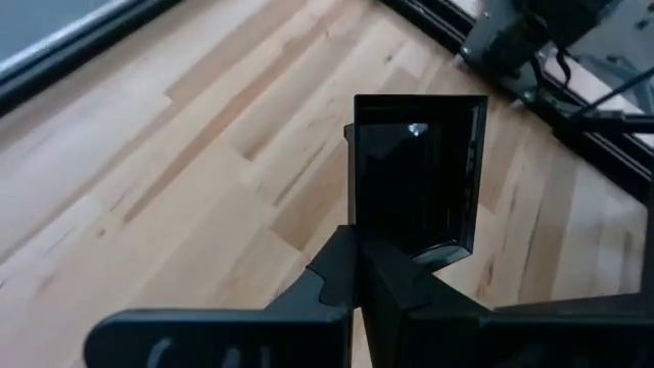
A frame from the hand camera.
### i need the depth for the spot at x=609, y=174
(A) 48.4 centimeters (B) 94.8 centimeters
A

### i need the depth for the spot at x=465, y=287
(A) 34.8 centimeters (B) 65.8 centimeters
A

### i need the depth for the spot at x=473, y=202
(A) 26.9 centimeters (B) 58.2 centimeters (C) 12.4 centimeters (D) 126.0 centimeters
C

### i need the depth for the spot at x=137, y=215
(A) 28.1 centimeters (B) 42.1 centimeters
A

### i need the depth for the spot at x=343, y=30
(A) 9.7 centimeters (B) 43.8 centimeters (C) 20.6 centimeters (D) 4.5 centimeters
B

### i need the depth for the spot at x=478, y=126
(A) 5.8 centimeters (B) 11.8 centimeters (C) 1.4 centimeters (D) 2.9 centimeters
B

